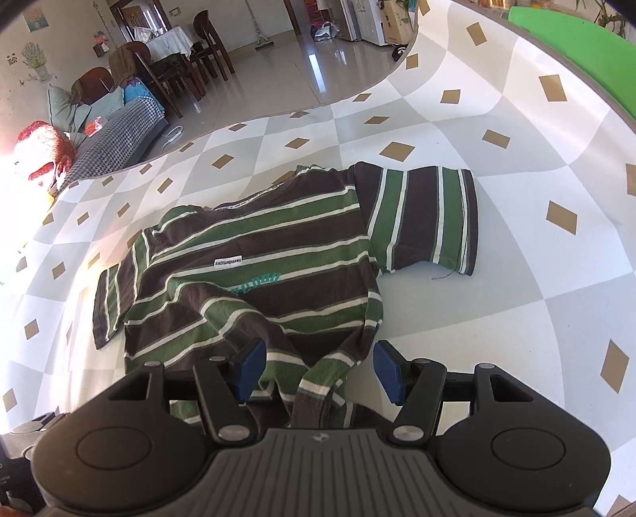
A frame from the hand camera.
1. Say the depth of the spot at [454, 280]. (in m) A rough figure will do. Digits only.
0.27
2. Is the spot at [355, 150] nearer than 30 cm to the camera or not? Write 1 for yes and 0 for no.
0
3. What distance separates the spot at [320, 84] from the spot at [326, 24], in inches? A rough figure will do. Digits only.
75
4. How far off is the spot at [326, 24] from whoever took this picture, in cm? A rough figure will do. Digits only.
250
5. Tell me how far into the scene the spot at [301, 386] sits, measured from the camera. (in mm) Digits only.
202
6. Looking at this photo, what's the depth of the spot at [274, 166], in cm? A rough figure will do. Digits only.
54
